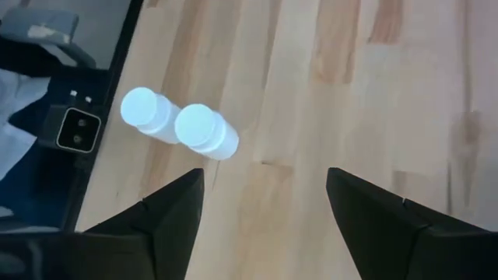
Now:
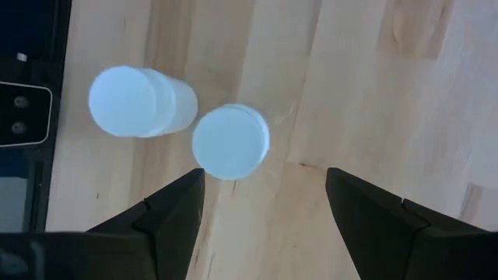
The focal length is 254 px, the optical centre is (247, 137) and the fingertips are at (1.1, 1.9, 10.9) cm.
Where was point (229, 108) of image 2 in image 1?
[201, 105]
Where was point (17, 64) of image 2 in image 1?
[84, 103]
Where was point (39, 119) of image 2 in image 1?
[89, 135]
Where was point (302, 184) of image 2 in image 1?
[263, 178]
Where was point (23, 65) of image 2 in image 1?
[88, 103]
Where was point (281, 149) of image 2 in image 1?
[247, 152]
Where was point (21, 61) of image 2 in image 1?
[87, 101]
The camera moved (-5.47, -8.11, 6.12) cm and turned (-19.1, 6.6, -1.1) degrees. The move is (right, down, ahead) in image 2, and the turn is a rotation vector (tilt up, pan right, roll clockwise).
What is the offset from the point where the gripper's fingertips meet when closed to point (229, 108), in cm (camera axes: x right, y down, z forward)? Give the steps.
In image 1: (201, 105)
Lens distortion: small
Corrected for the turn = (201, 105) rotated by (19.1, -6.6, 1.1) degrees = (164, 8)
Shift in y = 8 - 108 = -100 px
Pixels from centre = 8 - 137 = -129 px
Depth = (focal length * move down - pixels from centre * move ahead) / shift = (254 * (-8.11) - (-129) * 6.12) / (-100) = (-2059.94 - (-789.48)) / (-100) = -1270.46 / (-100) = 12.7 cm
Right of the camera = (x - centre x) * depth / focal length = (229 - 247) * 12.7 / 254 = -0.9 cm
Down from the camera = (y - centre y) * depth / focal length = (108 - 137) * 12.7 / 254 = -1.4 cm
Offset = (right, down, depth) - fingertips = (-0.9, -1.4, 12.7) - (1.1, 1.9, 10.9) = (-2.0, -3.3, 1.8) cm
Between the fingers? no
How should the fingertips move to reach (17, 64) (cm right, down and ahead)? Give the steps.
In image 1: (84, 103)
Lens distortion: small
Corrected for the turn = (84, 103) rotated by (19.1, -6.6, 1.1) degrees = (17, -4)
Shift in y = -4 - 64 = -68 px
Pixels from centre = -4 - 137 = -141 px
Depth = (focal length * move down - pixels from centre * move ahead) / shift = (254 * (-8.11) - (-141) * 6.12) / (-68) = (-2059.94 - (-862.92)) / (-68) = -1197.02 / (-68) = 17.6 cm
Right of the camera ≈ -16.2 cm
Down from the camera ≈ -5.1 cm
Offset = (right, down, depth) - fingertips = (-16.2, -5.1, 17.6) - (1.1, 1.9, 10.9) = (-17.3, -7.0, 6.7) cm
Between the fingers? no
